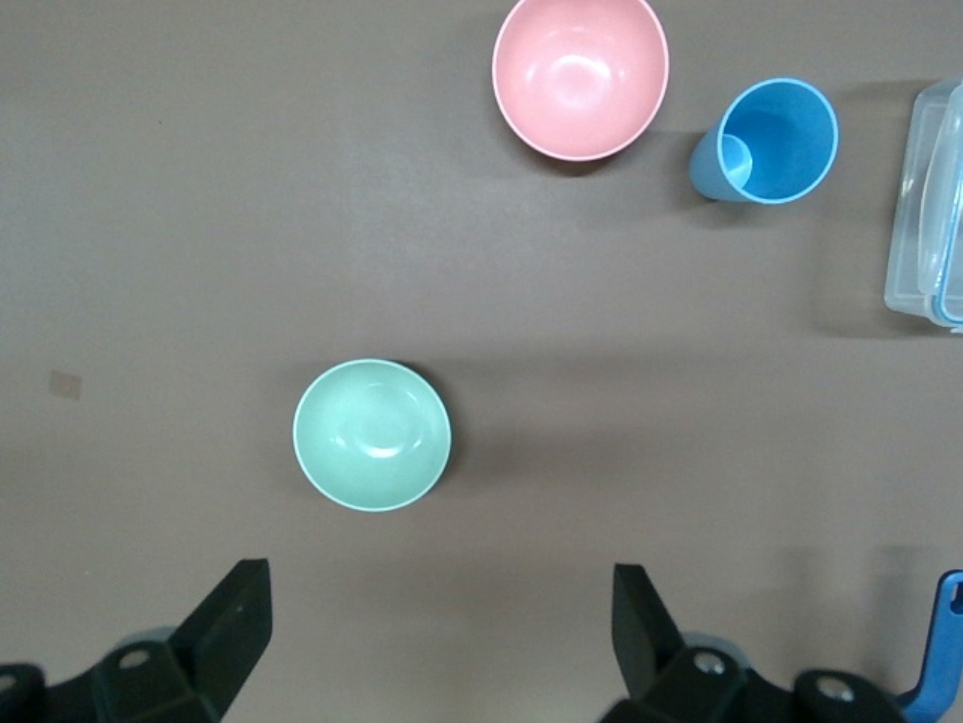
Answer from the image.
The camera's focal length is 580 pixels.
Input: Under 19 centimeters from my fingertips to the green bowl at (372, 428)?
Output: No
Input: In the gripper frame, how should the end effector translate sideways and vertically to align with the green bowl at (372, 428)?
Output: Left: 9.1 centimeters; down: 4.4 centimeters
